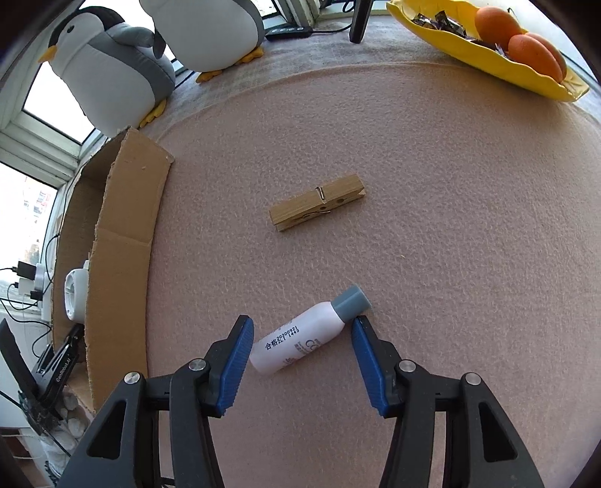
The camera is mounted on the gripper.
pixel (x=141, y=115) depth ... 0.243m.
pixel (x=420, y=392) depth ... 0.061m.
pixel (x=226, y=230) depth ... 0.161m.
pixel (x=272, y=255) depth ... 0.147m.
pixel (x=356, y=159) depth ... 0.143m.
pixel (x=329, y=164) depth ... 0.148m.
